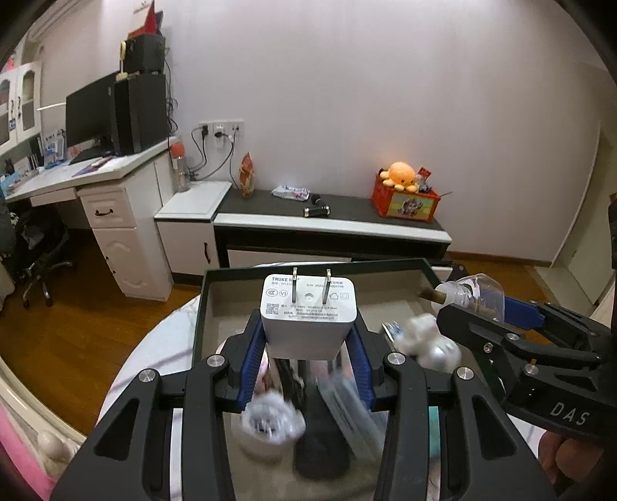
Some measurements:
Which is it for the white charger cube at 307,313 to reach the orange toy crate at 390,202: farther from the camera, or closer to it?
[a] farther
[b] closer

a

Is the white charger cube at 307,313 narrow enough relative to a 2 in gripper opening?
[a] Yes
[b] No

a

Within the camera frame, is the white charger cube at 307,313 situated up or down from the orange toy crate at 390,202?
[a] up
[b] down

b

